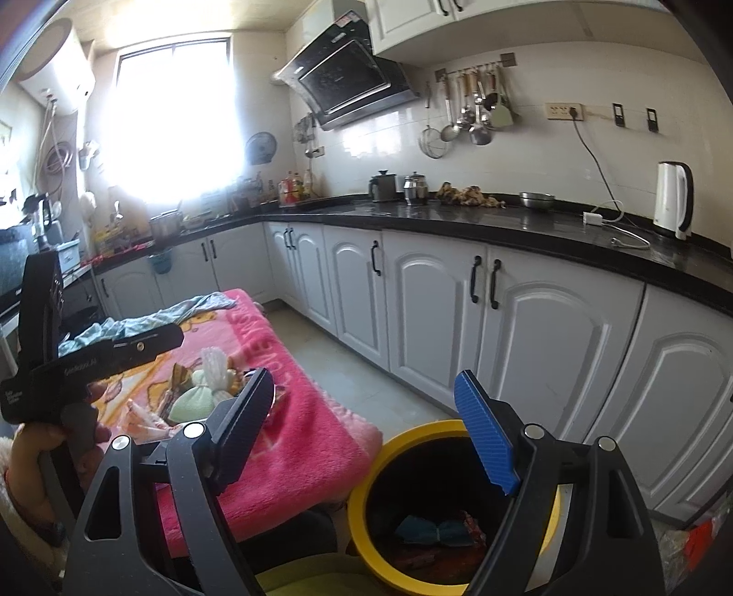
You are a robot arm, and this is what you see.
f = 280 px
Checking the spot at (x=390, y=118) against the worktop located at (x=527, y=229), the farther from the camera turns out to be the spot at (x=390, y=118).
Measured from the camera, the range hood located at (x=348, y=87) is 51.0 inches away.
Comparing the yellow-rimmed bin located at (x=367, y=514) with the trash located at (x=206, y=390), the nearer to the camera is the yellow-rimmed bin.
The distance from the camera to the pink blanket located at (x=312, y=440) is 12.8 inches.
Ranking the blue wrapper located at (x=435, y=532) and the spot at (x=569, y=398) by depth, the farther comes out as the spot at (x=569, y=398).
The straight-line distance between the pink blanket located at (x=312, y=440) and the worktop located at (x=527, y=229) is 22.2 inches.
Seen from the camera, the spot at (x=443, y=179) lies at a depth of 49.6 inches.
